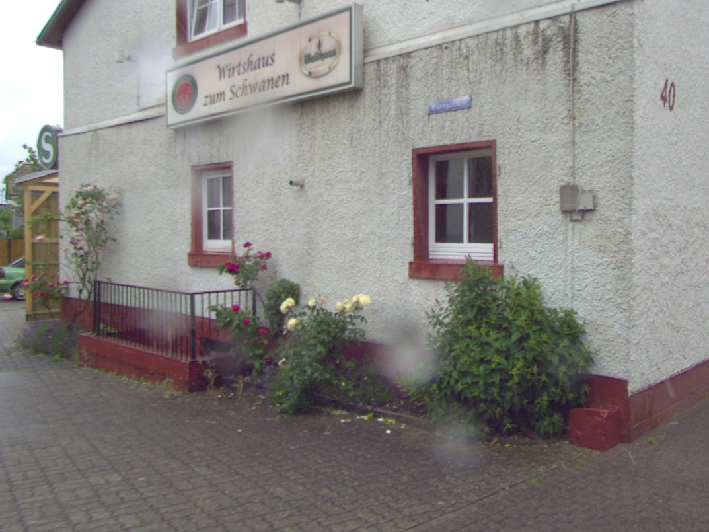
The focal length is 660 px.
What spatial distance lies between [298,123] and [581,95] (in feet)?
10.6

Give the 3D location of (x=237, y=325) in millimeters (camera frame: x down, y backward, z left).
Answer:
(617, -7064, 1270)

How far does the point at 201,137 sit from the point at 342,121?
2.68 m

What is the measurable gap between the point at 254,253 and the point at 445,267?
2614 millimetres

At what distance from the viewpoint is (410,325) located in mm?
6343

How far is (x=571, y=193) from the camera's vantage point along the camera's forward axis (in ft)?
17.0

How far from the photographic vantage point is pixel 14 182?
14.5 meters

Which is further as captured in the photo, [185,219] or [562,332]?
[185,219]

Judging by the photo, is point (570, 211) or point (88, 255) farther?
point (88, 255)

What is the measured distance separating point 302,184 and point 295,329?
5.82 feet

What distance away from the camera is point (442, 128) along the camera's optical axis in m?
5.98

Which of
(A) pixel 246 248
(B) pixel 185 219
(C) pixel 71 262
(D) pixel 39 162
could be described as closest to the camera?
(A) pixel 246 248

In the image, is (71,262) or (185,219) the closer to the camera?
(185,219)

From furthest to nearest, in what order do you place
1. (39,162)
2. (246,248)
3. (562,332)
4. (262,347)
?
(39,162) > (246,248) > (262,347) > (562,332)

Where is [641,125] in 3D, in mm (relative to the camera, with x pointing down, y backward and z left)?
(-990, -4883, -2103)

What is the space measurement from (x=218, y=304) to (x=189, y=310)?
25.3 inches

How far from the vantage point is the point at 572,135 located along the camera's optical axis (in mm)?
5166

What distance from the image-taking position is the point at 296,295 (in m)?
7.36

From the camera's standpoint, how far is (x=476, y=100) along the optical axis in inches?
225

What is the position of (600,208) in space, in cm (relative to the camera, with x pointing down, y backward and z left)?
(-42, -509, -188)

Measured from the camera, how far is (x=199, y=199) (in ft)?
29.0

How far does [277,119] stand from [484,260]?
3059 millimetres

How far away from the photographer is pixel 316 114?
706 centimetres
